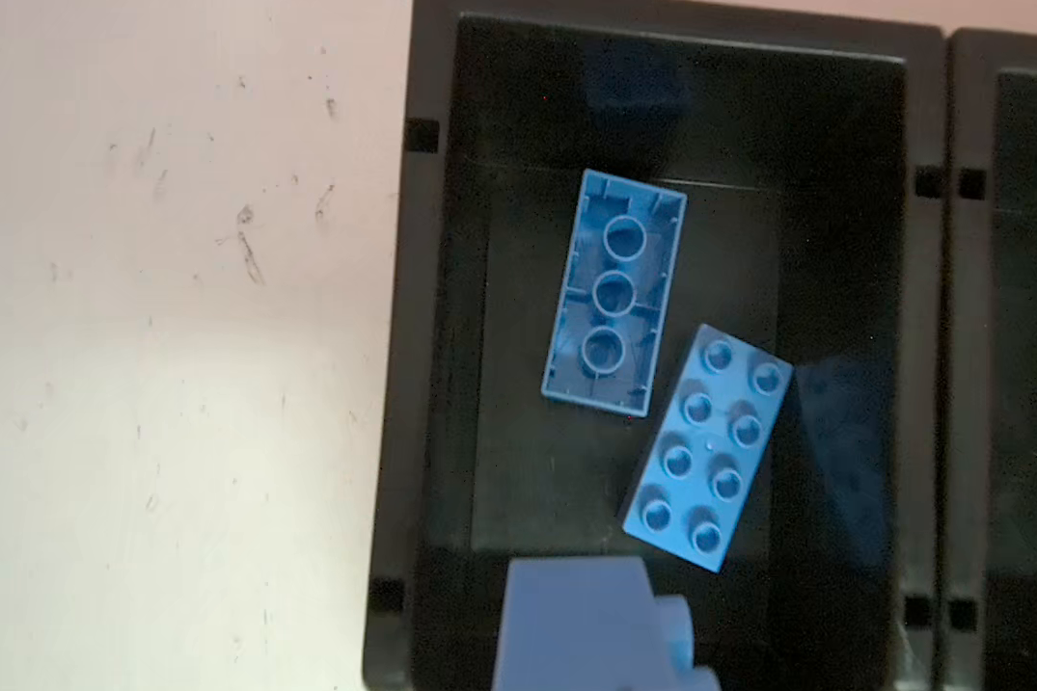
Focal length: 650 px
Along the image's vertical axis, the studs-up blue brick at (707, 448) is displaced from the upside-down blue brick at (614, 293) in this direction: down.
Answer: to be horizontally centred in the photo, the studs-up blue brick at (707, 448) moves left.
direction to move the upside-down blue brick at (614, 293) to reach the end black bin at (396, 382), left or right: left
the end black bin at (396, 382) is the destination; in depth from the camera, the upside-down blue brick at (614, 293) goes closer
